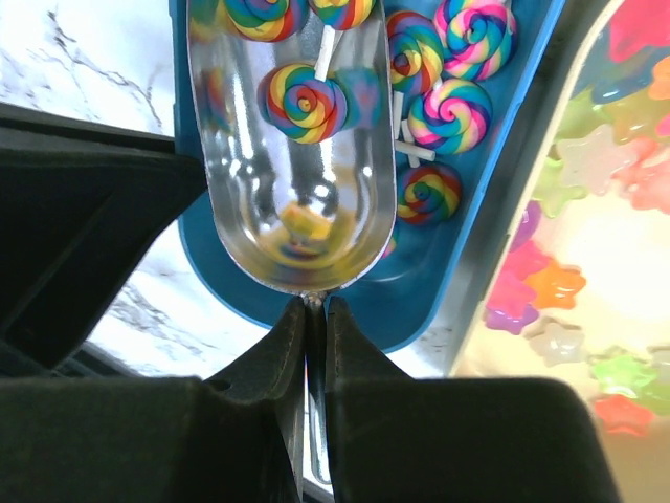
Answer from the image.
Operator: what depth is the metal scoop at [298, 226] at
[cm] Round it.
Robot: Approximately 14 cm
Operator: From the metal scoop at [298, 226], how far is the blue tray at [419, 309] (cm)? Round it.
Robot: Approximately 6 cm
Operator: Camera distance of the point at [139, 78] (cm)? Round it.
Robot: Approximately 18 cm
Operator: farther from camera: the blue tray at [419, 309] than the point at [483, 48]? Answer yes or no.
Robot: Yes
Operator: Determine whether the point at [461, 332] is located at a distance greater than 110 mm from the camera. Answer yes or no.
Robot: Yes
